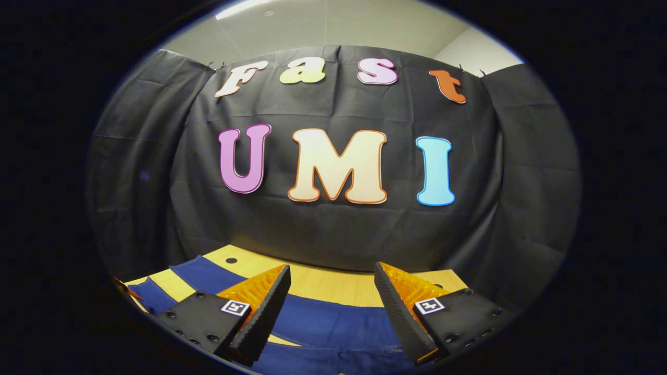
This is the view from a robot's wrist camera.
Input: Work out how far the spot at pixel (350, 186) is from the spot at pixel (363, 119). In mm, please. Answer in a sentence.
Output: From the spot at pixel (350, 186) to the spot at pixel (363, 119) it is 294 mm.
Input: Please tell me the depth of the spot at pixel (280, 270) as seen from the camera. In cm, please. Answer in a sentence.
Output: The range from the camera to the spot at pixel (280, 270) is 12.5 cm.
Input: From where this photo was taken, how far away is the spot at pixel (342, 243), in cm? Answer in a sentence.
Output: The spot at pixel (342, 243) is at a depth of 59.8 cm.
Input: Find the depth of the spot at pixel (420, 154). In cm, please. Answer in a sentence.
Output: From the viewpoint of this photo, the spot at pixel (420, 154) is 56.2 cm away.
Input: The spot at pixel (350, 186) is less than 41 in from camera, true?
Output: Yes.
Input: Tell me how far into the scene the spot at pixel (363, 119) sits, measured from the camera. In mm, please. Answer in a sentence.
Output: The camera sees the spot at pixel (363, 119) at a depth of 568 mm.
